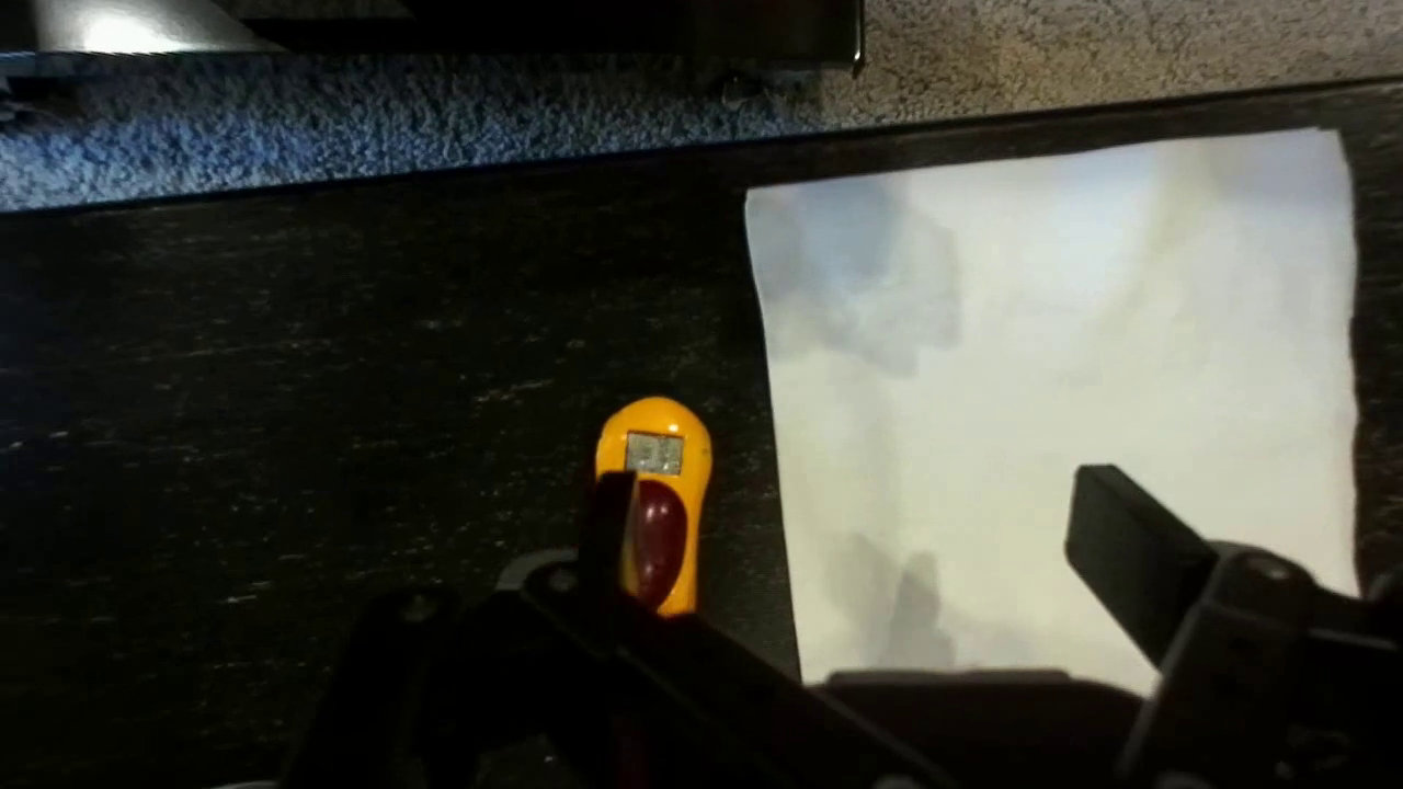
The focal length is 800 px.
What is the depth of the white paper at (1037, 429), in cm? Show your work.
Physical size ≈ 16.4 cm
Opposite edges: (779, 459), (1352, 394)
Apparent size = √((1352 - 779)² + (459 - 394)²) = 577 px
Depth = focal length · physical size / apparent size = 800 · 16.4 / 577 = 22.7 cm
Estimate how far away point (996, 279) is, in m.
0.220
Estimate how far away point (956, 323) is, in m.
0.221
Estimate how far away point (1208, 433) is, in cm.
22.8
